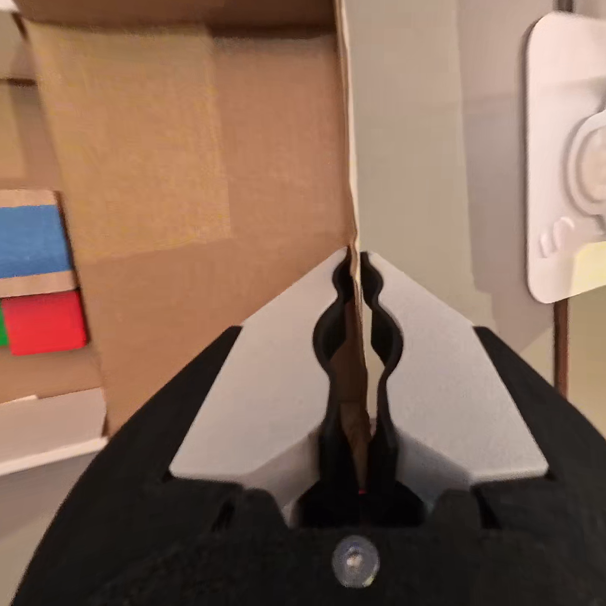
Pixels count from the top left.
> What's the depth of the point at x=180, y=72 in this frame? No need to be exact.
139 mm
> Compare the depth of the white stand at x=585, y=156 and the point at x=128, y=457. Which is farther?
The white stand at x=585, y=156
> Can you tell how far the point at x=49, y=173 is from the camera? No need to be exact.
193 mm
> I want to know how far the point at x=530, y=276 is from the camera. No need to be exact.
301 mm
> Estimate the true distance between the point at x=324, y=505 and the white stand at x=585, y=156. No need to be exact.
329 mm
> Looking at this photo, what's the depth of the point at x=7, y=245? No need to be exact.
160 mm
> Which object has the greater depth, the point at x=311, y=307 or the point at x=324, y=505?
The point at x=324, y=505
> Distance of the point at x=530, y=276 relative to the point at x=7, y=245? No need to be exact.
330 mm
